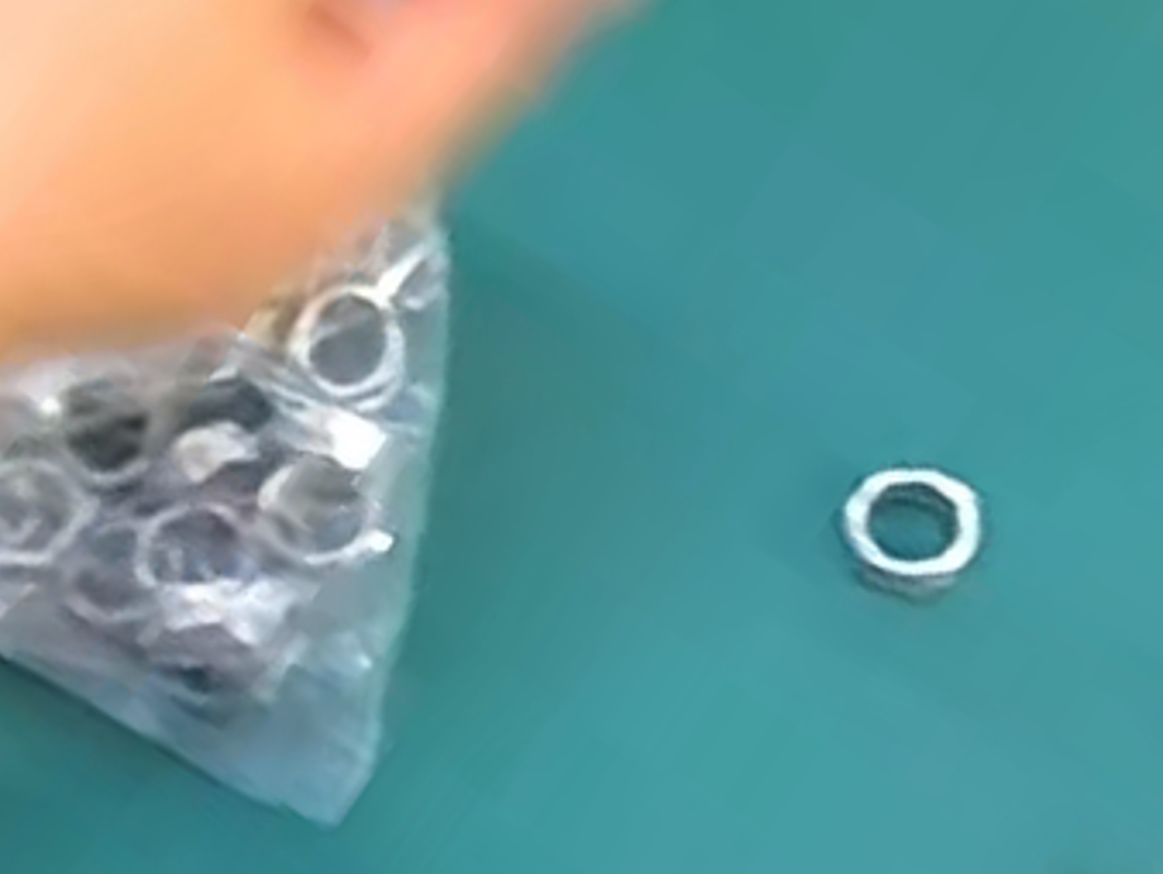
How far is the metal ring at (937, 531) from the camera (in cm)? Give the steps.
Endpoints: (837, 527), (986, 527)
True size ≈ 2.5 cm
Apparent size = 986 - 837 = 149 px
Focal length ≈ 2290 px
Depth = focal length · true size / apparent size = 2290 · 2.5 / 149 = 38.4 cm
